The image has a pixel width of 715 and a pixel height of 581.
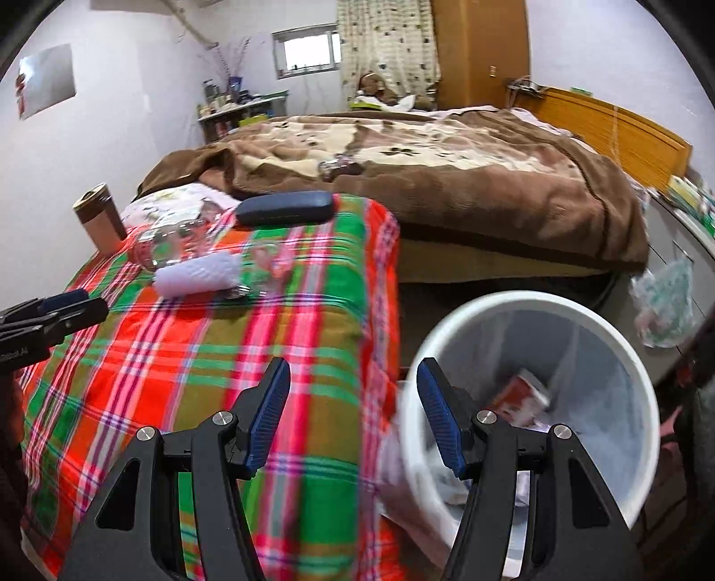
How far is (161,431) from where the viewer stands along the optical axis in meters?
0.152

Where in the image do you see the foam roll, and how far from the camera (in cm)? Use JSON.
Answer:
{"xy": [197, 273], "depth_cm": 23.0}

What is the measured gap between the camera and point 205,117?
1723 millimetres

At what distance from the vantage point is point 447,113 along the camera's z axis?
143.7 cm

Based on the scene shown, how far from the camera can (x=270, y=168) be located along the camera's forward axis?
0.694m

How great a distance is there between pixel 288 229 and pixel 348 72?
2398 mm

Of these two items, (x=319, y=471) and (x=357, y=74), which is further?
(x=357, y=74)

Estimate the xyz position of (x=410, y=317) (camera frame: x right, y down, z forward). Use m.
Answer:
(0.180, 0.060, 0.810)

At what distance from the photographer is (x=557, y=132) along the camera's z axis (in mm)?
908

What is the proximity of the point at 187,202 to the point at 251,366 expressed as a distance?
2.202ft

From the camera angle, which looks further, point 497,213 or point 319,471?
point 497,213

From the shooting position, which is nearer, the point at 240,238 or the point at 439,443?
the point at 439,443

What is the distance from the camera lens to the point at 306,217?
341 mm

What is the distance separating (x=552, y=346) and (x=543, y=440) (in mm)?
218

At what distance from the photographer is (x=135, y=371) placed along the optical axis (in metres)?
0.191

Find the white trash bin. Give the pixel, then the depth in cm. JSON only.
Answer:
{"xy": [581, 313], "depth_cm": 19.2}

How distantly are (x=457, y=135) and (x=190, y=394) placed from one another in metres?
1.282

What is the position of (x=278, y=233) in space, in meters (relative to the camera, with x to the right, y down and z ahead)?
(-0.090, -0.080, 0.333)

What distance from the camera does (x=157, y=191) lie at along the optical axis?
688mm
